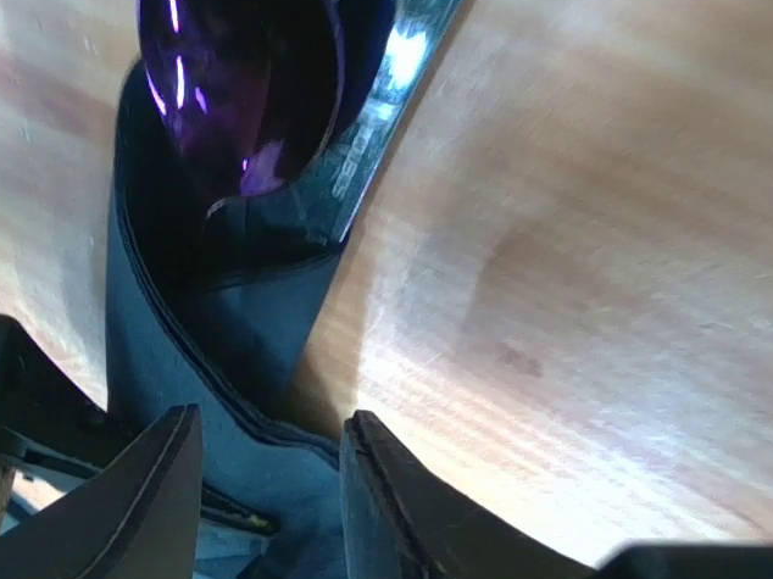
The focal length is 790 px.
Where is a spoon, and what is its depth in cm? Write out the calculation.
Pixel: (238, 50)
Edges: (141, 56), (340, 38)
Span in pixels = √((340 - 141)² + (56 - 38)²) = 200 px
True span ≈ 3.3 cm
Distance from the camera = focal length · true span / span in pixels = 790 · 3.3 / 200 = 13.0 cm
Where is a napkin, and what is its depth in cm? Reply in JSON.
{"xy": [233, 352], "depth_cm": 19.2}
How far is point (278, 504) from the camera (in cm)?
21.7
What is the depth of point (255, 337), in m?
0.185
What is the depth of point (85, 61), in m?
0.169
